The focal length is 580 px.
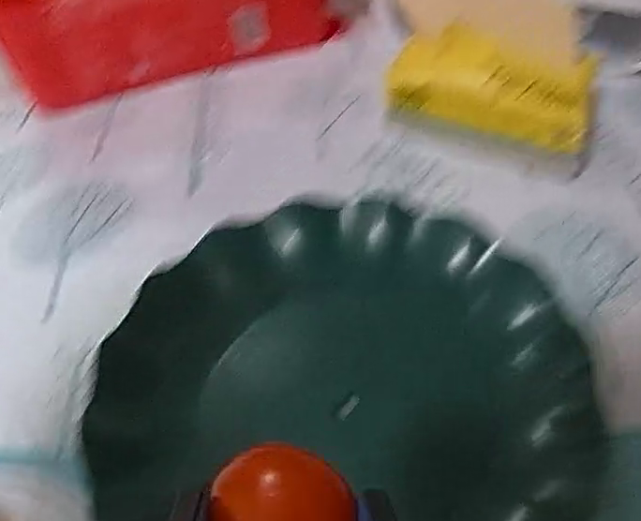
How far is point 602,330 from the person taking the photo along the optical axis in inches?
10.92

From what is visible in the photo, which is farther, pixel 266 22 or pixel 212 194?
pixel 266 22

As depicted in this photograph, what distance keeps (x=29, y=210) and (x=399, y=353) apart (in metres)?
0.29

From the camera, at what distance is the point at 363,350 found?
0.909 feet

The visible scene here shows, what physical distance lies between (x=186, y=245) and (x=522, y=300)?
0.649ft

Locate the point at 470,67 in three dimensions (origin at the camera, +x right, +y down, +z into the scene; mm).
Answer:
(95, -124, 341)

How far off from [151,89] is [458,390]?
37.0 centimetres

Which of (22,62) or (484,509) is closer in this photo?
(484,509)

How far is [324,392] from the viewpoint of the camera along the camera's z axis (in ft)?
0.87

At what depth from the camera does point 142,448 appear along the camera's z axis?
0.25 meters

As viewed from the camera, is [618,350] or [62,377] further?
[62,377]

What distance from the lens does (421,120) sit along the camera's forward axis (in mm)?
371

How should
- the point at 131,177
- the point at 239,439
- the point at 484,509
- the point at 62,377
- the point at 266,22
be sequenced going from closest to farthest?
the point at 484,509 < the point at 239,439 < the point at 62,377 < the point at 131,177 < the point at 266,22

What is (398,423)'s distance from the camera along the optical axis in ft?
0.82

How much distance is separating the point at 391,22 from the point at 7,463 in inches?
16.63

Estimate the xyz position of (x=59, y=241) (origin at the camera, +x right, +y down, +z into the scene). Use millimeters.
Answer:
(-177, -18, 364)

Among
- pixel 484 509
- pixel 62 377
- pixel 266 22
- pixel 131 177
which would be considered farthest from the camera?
pixel 266 22

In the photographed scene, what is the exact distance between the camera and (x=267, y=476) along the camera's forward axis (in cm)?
10.5

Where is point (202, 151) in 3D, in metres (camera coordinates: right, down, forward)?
(-0.083, -0.081, 0.405)

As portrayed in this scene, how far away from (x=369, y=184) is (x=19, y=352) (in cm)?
24.1

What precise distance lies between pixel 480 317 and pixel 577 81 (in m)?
0.18

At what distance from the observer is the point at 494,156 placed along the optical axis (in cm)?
36.7

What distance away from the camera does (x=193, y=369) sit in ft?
0.92
